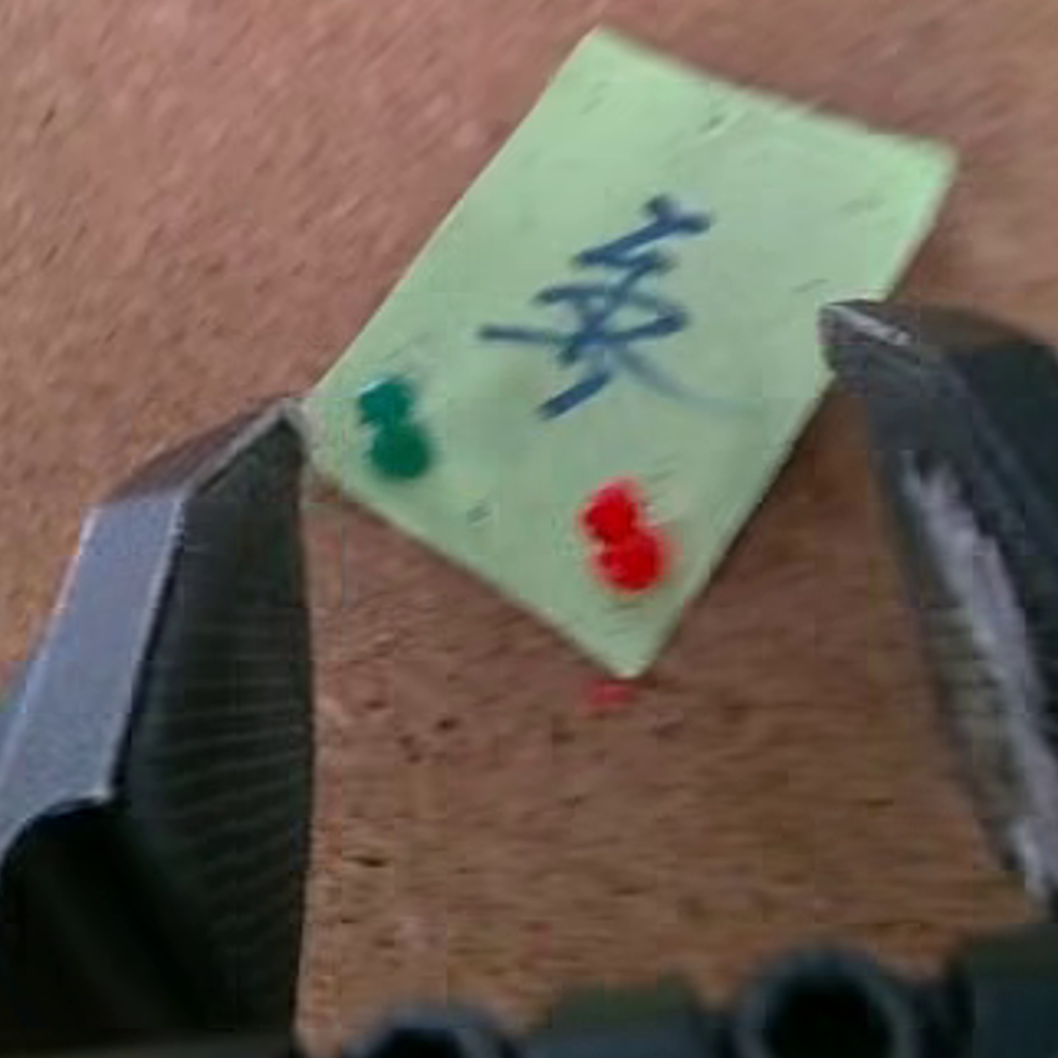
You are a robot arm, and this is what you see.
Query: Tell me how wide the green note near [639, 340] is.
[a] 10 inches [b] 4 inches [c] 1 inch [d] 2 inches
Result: d
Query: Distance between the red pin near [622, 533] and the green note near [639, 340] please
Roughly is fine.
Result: 1 inch
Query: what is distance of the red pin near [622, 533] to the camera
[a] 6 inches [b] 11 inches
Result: a
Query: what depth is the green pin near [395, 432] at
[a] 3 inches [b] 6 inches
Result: b
